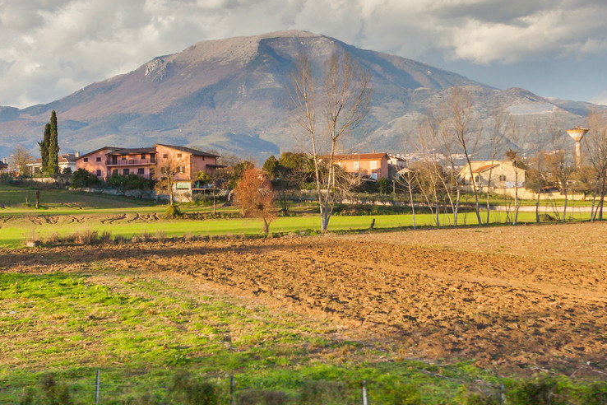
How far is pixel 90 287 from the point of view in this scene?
1706 cm

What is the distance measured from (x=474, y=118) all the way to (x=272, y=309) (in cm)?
4027

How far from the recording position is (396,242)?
33.0m

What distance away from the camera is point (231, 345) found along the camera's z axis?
9.86m

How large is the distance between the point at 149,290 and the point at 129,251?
12.7 meters

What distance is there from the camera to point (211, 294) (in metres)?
15.8

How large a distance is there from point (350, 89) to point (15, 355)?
3481 centimetres

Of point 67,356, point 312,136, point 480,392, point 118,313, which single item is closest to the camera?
point 480,392

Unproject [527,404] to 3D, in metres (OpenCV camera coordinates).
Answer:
(2.28, 2.05, 5.04)

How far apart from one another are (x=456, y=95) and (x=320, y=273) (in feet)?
109

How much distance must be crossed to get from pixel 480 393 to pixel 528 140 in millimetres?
62138

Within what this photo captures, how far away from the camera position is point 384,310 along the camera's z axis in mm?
12987

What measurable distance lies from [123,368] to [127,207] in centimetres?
6275

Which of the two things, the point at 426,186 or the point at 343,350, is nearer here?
the point at 343,350

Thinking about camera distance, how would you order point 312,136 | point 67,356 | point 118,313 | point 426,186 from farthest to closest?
point 426,186 > point 312,136 > point 118,313 > point 67,356

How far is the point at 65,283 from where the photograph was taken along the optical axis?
17.9 m

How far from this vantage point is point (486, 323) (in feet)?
37.5

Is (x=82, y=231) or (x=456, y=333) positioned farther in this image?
(x=82, y=231)

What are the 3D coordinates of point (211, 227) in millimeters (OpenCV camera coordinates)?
(-8719, 2391, 48178)

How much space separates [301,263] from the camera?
909 inches

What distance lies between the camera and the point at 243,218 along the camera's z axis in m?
55.6

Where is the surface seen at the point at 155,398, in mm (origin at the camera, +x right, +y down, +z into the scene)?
(-1947, 2591, 6690)

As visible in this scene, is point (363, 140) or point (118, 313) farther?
point (363, 140)
